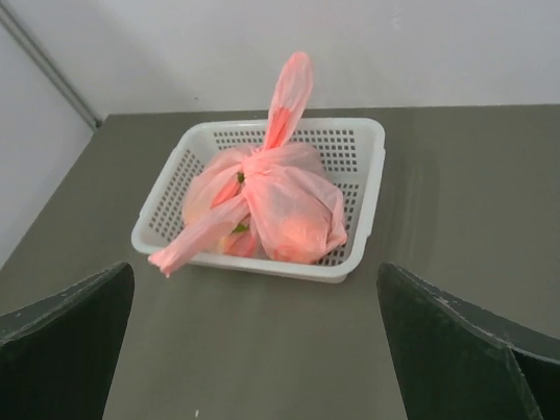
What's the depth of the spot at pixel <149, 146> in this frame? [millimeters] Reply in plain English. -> From the viewpoint of this photo, the spot at pixel <149, 146> is 897 millimeters away.
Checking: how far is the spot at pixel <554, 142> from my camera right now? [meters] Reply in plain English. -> From the viewpoint of this photo, the spot at pixel <554, 142> is 0.624 meters away.
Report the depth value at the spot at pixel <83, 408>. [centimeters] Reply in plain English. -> From the viewpoint of this photo, the spot at pixel <83, 408> is 10.5 centimeters away.
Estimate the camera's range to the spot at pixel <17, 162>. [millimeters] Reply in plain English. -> The spot at pixel <17, 162> sits 892 millimeters from the camera.
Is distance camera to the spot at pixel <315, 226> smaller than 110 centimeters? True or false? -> True
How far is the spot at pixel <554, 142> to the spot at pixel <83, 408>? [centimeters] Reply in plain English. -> Measured in 3D, the distance from the spot at pixel <554, 142> to the spot at pixel <83, 408> is 71.4 centimeters.
